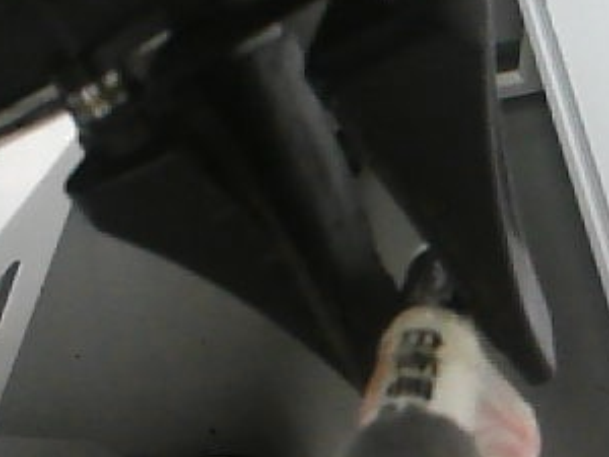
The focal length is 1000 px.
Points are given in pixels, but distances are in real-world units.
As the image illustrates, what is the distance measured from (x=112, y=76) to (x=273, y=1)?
2.4 centimetres

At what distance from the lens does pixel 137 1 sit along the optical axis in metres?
0.124

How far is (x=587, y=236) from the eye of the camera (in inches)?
19.47

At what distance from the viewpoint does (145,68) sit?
0.141 meters

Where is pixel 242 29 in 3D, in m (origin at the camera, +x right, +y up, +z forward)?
(-0.008, 0.027, 0.141)

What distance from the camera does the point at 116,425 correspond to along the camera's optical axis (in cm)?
119.2

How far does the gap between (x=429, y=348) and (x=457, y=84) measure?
3.7 cm

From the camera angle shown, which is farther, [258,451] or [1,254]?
[258,451]

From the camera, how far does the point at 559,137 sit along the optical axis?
1.693 ft

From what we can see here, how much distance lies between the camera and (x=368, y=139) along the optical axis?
14.3 centimetres

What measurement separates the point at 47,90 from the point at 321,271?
0.154ft

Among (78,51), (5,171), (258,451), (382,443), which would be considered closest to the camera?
(382,443)

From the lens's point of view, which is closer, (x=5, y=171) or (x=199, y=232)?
(x=199, y=232)

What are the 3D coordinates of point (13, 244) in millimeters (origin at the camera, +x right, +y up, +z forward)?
(-127, -8, 462)

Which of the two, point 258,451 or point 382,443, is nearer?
point 382,443

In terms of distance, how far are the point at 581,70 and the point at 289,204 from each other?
395 mm

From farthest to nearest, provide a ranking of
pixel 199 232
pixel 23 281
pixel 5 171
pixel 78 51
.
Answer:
pixel 23 281, pixel 5 171, pixel 199 232, pixel 78 51

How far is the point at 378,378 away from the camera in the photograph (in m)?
0.130

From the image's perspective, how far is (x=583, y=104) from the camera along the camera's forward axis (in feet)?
1.665

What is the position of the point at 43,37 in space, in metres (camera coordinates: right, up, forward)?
(-0.032, 0.024, 0.133)

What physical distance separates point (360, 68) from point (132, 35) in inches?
1.16

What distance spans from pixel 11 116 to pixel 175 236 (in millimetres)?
28

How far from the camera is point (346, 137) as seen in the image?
5.70 inches
